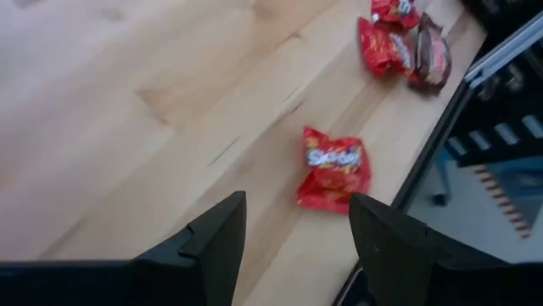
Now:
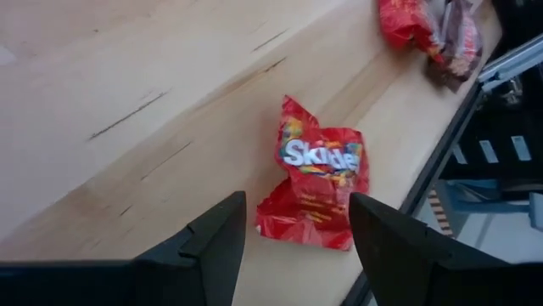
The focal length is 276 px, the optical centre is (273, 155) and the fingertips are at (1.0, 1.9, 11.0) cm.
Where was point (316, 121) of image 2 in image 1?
[327, 137]
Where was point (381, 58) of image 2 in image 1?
[370, 84]
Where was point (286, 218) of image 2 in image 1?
[315, 196]
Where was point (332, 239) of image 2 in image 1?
[347, 208]
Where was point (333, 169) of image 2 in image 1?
[340, 164]
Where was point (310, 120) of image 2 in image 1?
[323, 137]
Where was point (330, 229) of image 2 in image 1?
[345, 202]
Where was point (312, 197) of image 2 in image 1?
[329, 183]
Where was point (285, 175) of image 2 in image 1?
[310, 171]
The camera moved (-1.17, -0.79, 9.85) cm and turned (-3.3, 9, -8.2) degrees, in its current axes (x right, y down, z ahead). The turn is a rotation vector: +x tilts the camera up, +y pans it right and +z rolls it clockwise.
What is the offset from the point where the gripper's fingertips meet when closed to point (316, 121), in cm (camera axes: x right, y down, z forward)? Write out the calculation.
In image 1: (327, 137)
Lens distortion: small
Corrected for the turn = (327, 137) rotated by (3.3, -9, 8.2) degrees = (286, 126)
Parallax in x = 286 − 316 = -30 px
Pixels from centre = 286 − 273 = 13 px
Depth = (focal length × move right − pixels from centre × move ahead) / parallax = (276 × (-1.17) − 13 × 9.85) / (-30) = (-322.92 − 128.05) / (-30) = -450.97 / (-30) = 15.0 cm
Right of the camera = (x − centre x) × depth / focal length = (316 − 273) × 15.0 / 276 = 2.3 cm
Down from the camera = (y − centre y) × depth / focal length = (121 − 155) × 15.0 / 276 = -1.8 cm
From the fingertips = (right, down, depth) − fingertips = (2.3, -1.8, 15.0) − (1.0, 1.9, 11.0) = (1.3, -3.7, 4.0) cm
Would closing now pinch that exact spot? no
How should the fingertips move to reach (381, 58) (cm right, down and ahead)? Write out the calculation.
In image 1: (370, 84)
Lens distortion: small
Corrected for the turn = (370, 84) rotated by (3.3, -9, 8.2) degrees = (334, 82)
Parallax in x = 334 − 381 = -47 px
Pixels from centre = 334 − 273 = 61 px
Depth = (focal length × move right − pixels from centre × move ahead) / parallax = (276 × (-1.17) − 61 × 9.85) / (-47) = (-322.92 − 600.85) / (-47) = -923.77 / (-47) = 19.7 cm
Right of the camera = (x − centre x) × depth / focal length = (381 − 273) × 19.7 / 276 = 7.7 cm
Down from the camera = (y − centre y) × depth / focal length = (58 − 155) × 19.7 / 276 = -6.9 cm
From the fingertips = (right, down, depth) − fingertips = (7.7, -6.9, 19.7) − (1.0, 1.9, 11.0) = (6.7, -8.8, 8.7) cm
Would closing now pinch that exact spot? no
